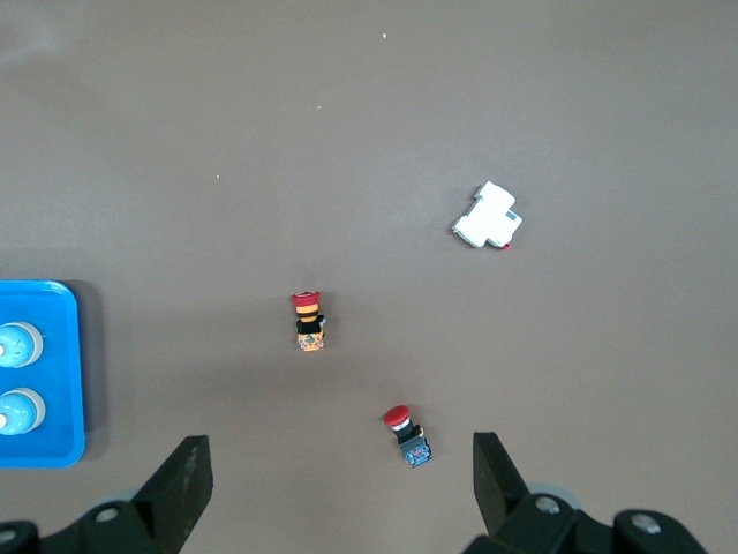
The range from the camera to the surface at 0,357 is 23.4 inches.
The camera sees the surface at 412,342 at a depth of 24.7 inches.
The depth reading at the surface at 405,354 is 24.7 inches.
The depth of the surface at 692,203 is 23.6 inches.
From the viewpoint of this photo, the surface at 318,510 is 25.6 inches away.
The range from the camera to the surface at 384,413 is 25.0 inches.
